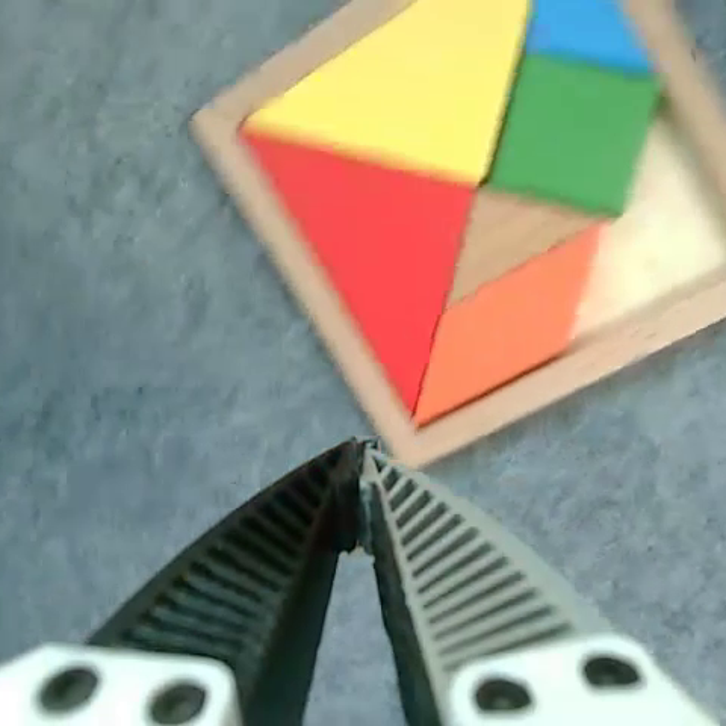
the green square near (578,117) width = 3.5 centimetres
